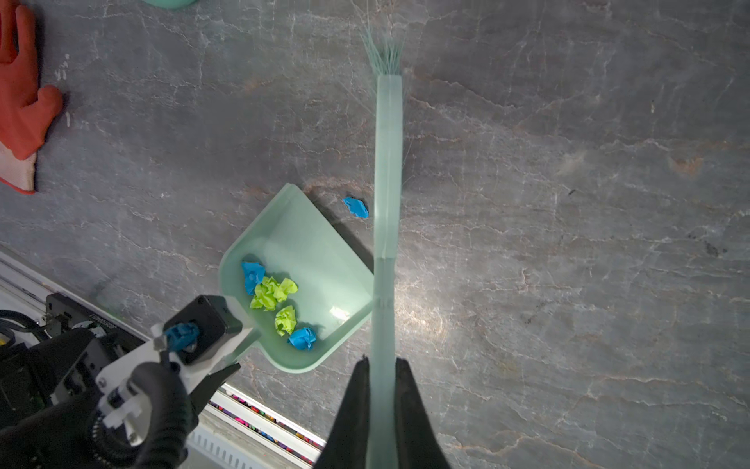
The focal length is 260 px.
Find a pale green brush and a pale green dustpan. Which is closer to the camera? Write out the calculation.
Pale green brush: at (384, 406), depth: about 7.5 cm
Pale green dustpan: at (290, 240), depth: about 29.0 cm
Compare the depths: 7.5 < 29.0
Closer: pale green brush
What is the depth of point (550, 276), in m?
0.236
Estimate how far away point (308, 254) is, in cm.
28.8
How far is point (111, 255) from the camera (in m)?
0.360
